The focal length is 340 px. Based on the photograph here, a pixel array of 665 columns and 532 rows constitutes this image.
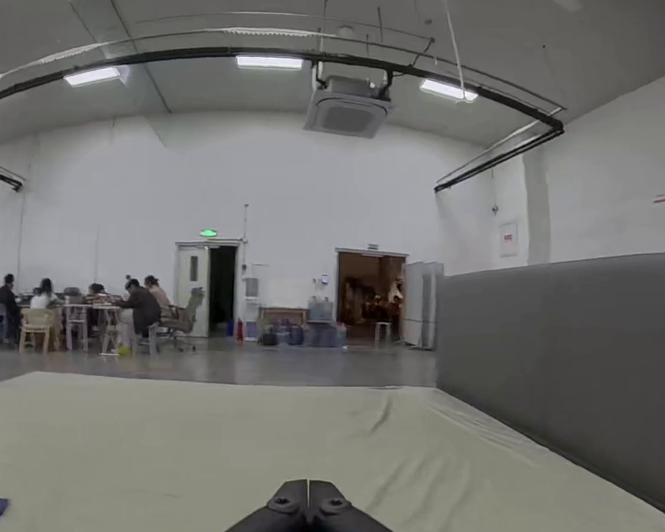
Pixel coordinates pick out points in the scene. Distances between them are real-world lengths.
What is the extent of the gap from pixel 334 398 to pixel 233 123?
7591mm

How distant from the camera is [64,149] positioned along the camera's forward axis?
6.475 metres

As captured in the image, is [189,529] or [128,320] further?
[128,320]

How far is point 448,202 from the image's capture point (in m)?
8.138

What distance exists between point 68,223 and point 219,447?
829.3cm

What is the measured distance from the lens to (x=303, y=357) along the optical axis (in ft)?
17.171

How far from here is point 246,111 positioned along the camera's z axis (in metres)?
7.396

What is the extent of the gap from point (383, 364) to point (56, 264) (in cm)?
751.2

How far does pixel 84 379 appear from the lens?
3.785 feet

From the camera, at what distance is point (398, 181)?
26.000 feet

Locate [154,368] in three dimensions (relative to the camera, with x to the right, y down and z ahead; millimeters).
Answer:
(-2227, 1210, 3681)

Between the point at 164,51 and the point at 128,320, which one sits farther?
the point at 128,320

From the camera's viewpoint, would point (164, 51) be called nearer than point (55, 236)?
Yes

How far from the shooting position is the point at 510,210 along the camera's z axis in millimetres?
7712

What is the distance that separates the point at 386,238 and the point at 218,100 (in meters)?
4.951

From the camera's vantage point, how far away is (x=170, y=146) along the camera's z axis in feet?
22.977

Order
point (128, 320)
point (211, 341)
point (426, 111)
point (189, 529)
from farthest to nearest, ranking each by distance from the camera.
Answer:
point (426, 111) > point (211, 341) > point (128, 320) > point (189, 529)

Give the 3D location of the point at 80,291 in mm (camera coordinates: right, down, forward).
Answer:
(-5666, 319, 6236)

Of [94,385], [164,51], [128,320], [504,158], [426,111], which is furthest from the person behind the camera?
[426,111]

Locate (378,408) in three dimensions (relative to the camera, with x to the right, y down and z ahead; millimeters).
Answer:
(167, 488, 1095)

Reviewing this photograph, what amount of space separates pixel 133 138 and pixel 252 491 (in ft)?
28.052

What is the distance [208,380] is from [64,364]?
2116mm

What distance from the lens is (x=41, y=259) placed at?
6.094 m
